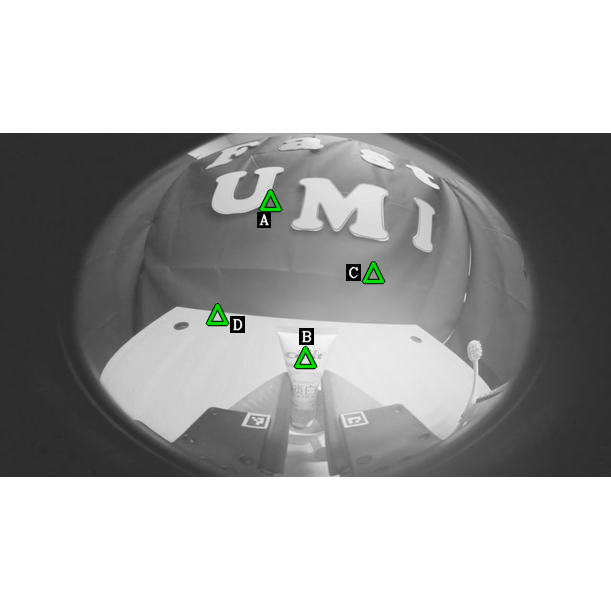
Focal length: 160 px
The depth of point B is 9.9 centimeters.
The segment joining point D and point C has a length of 67.7 centimeters.
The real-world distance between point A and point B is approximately 66.6 centimeters.
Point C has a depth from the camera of 58.4 centimeters.
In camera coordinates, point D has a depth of 55.1 centimeters.
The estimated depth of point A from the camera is 46.0 centimeters.
